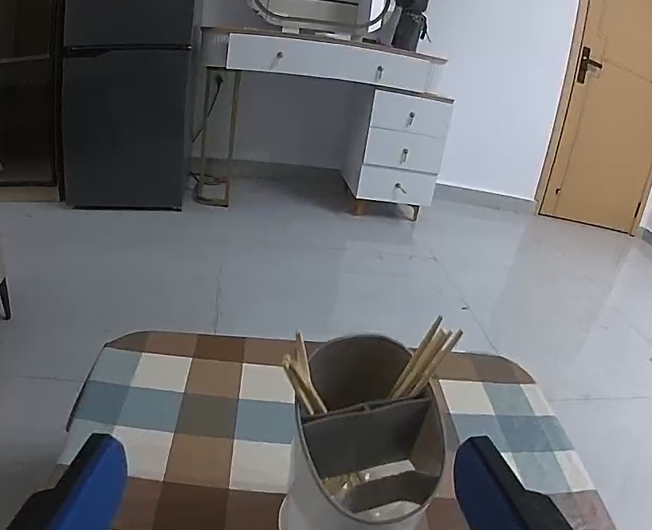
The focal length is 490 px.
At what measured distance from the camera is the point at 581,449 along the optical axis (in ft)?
3.38

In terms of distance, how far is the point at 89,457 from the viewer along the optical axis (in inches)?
3.67

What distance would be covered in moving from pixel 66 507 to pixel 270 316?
1.26m

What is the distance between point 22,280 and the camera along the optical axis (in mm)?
1272

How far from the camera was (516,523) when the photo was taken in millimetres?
77

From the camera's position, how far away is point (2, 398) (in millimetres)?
860

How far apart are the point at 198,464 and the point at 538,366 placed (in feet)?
3.85

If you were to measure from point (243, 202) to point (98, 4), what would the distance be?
102.4 centimetres

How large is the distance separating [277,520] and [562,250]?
228.1 centimetres

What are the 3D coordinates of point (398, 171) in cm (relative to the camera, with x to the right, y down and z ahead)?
(30.5, -39.0, 201.2)

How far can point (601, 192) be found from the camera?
8.988 ft

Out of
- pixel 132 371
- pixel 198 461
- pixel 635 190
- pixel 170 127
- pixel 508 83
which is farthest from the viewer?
pixel 635 190

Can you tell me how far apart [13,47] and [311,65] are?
1.17 m

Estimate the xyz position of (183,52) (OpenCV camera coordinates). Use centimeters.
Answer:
(-48.7, -76.9, 158.3)

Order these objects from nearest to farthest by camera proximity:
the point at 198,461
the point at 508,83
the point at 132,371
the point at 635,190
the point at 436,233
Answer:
the point at 198,461 → the point at 132,371 → the point at 436,233 → the point at 508,83 → the point at 635,190

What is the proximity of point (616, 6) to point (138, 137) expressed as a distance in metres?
2.63

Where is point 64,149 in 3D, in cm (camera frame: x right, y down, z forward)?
(-98.0, -46.5, 165.3)

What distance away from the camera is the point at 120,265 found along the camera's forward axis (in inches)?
56.70

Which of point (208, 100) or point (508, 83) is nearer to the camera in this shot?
point (208, 100)

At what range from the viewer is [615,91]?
2.44 metres

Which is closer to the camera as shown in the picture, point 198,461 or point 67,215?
point 198,461

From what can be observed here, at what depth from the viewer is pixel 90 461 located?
9.1 cm

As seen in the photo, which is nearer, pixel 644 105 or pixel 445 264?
pixel 445 264
